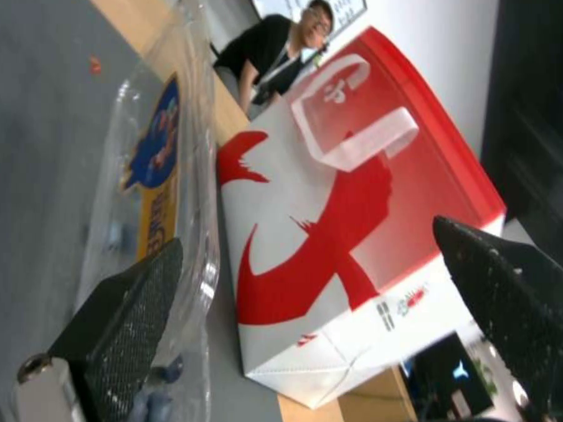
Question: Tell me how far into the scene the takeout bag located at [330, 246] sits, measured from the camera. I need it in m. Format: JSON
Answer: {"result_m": 0.33}

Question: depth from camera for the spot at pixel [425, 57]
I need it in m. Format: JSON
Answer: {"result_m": 3.24}

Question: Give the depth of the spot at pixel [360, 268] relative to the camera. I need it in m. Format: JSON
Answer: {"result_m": 0.31}

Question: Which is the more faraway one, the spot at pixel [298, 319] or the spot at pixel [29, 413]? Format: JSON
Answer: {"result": "spot at pixel [298, 319]"}

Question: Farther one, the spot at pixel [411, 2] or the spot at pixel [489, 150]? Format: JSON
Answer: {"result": "spot at pixel [489, 150]"}

